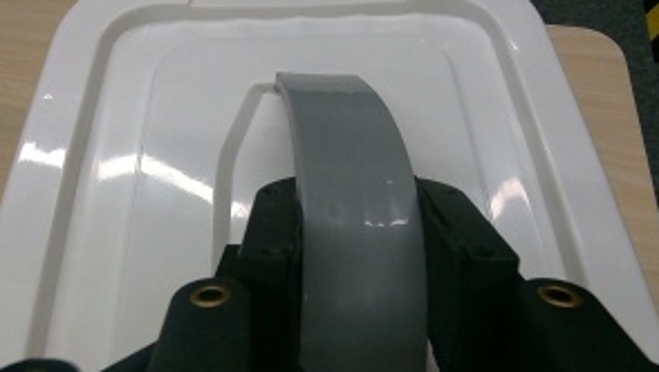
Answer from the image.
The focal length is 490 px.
Of the point at x=93, y=30 and the point at x=388, y=220, the camera is farther from the point at x=93, y=30.
Looking at the point at x=63, y=243 and the point at x=126, y=36, what sits nearer the lens is the point at x=63, y=243.
Between the point at x=422, y=25 and the point at x=115, y=243, the lens is nearest to the point at x=115, y=243.
